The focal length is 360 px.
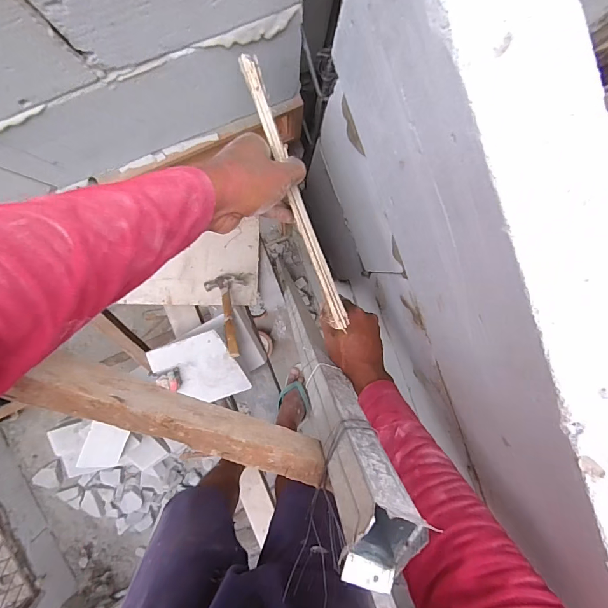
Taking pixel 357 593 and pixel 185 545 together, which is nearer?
pixel 357 593

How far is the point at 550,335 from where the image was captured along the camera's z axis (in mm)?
207

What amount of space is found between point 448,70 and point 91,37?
12.18 inches

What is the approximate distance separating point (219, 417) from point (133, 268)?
136 millimetres

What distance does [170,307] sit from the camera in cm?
118.1

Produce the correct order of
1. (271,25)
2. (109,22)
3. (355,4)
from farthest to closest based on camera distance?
(271,25)
(109,22)
(355,4)

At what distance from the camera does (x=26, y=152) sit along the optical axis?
1.464ft

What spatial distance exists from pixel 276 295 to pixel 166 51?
2.848ft

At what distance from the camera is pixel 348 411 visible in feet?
1.126

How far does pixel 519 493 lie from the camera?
0.322 meters

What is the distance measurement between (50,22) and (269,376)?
1.035 metres

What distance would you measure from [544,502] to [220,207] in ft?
1.141

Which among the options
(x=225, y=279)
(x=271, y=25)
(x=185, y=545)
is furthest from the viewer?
(x=225, y=279)

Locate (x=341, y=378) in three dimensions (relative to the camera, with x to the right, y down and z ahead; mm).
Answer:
(45, 89, 436)

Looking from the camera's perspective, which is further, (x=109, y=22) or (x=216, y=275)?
(x=216, y=275)

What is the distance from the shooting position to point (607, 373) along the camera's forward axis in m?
0.213

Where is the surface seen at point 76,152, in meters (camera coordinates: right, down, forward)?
(-0.309, -0.206, 0.490)

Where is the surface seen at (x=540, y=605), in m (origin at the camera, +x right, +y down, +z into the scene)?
(0.176, 0.224, 0.269)

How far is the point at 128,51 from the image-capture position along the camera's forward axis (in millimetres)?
349

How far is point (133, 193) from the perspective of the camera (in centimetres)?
23.4

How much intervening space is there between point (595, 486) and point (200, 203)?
32.1 cm

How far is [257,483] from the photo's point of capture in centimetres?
123.3

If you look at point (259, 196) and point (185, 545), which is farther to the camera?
point (185, 545)
